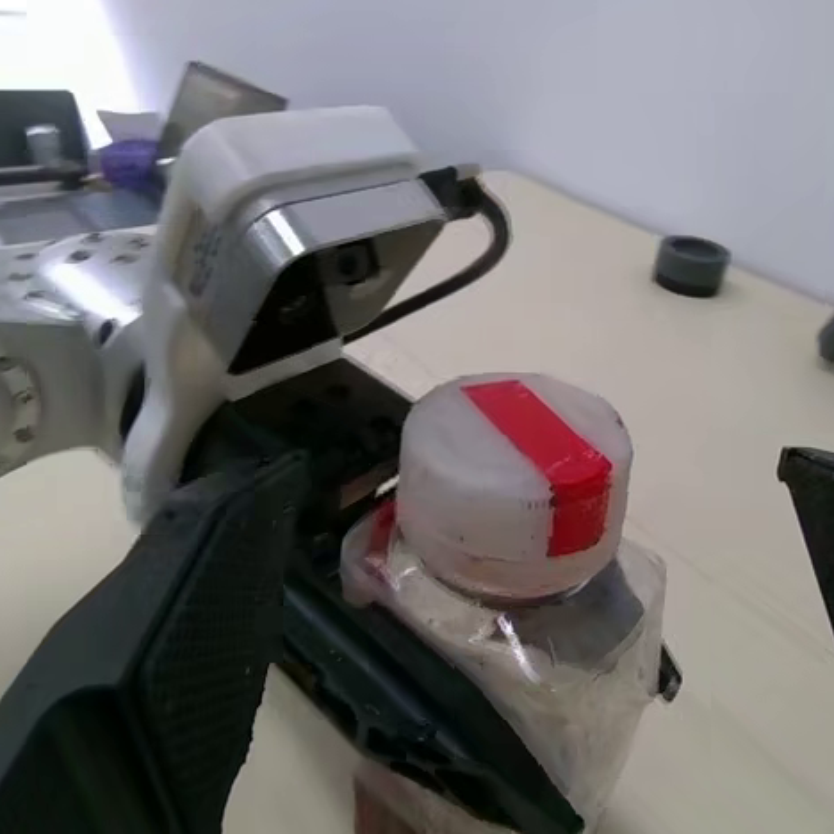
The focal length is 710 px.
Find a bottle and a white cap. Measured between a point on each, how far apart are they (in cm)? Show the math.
Bottle: at (496, 553), depth ≈ 10.2 cm
White cap: at (515, 460), depth ≈ 10.2 cm
Gap in the image plane ≈ 1.4 cm
Depth gap = 10.2 - 10.2 = 0.0 cm
Total distance = sqrt(gap in the image plane^2 + depth gap^2) = sqrt(1.4^2 + 0.0^2) = 1.4 cm
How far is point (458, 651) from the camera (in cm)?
11.0
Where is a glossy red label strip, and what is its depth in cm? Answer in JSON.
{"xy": [576, 469], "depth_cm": 10.1}
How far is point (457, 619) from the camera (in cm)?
11.0
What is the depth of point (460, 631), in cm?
11.0
